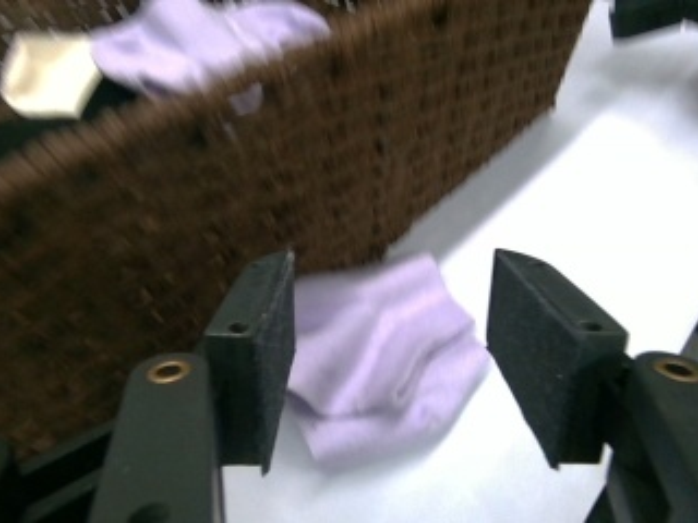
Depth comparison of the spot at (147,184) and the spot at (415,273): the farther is the spot at (415,273).
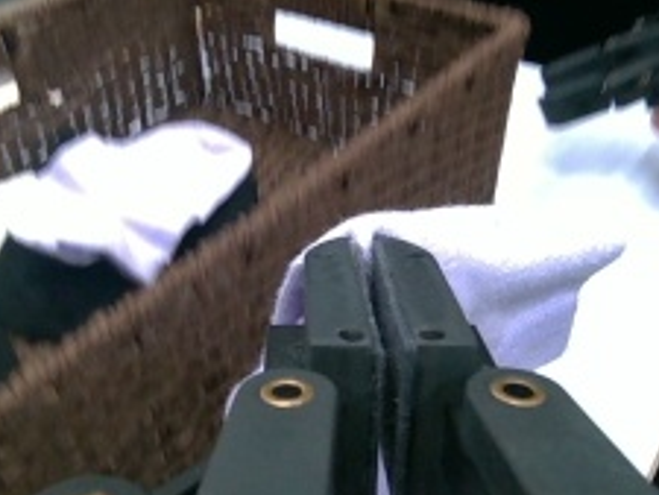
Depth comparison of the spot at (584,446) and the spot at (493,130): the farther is the spot at (493,130).
